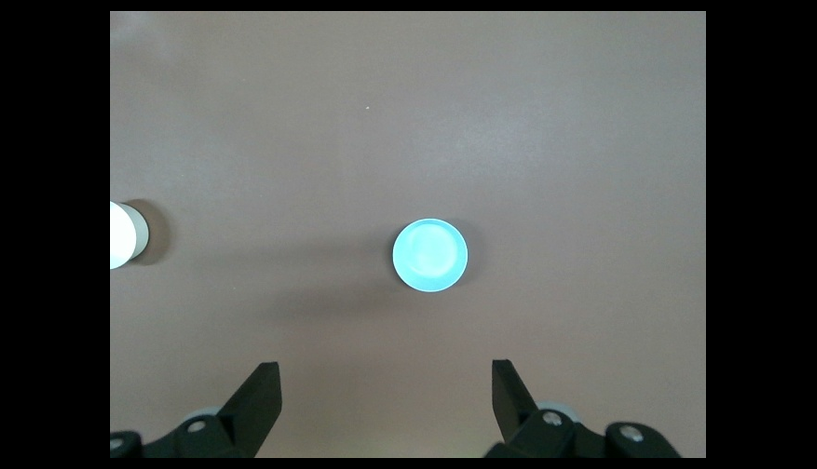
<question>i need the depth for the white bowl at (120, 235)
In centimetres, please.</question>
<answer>approximately 58.9 centimeters</answer>
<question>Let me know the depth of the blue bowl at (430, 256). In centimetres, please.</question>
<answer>approximately 61.7 centimeters</answer>
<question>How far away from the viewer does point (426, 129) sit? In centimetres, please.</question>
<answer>approximately 59.5 centimeters</answer>
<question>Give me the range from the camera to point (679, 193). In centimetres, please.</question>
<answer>approximately 58.7 centimeters</answer>
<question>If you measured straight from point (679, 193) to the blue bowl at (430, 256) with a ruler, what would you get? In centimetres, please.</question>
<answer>approximately 42.2 centimeters</answer>
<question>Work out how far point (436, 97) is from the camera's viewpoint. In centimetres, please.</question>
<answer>approximately 58.7 centimeters</answer>
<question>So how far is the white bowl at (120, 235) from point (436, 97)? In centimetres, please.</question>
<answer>approximately 56.8 centimeters</answer>
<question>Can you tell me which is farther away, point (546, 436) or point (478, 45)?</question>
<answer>point (478, 45)</answer>
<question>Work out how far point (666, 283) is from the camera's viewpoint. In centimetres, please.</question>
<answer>approximately 60.9 centimeters</answer>
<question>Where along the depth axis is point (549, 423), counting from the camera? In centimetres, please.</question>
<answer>approximately 10.1 centimeters</answer>
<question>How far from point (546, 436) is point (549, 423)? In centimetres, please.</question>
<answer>approximately 0.5 centimeters</answer>
